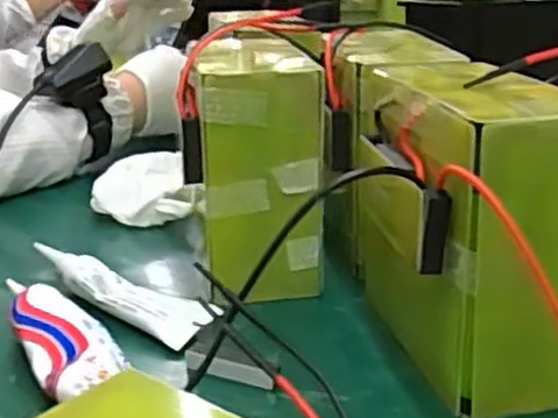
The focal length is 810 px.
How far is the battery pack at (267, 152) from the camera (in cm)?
51.2
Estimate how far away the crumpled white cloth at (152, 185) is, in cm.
66.9
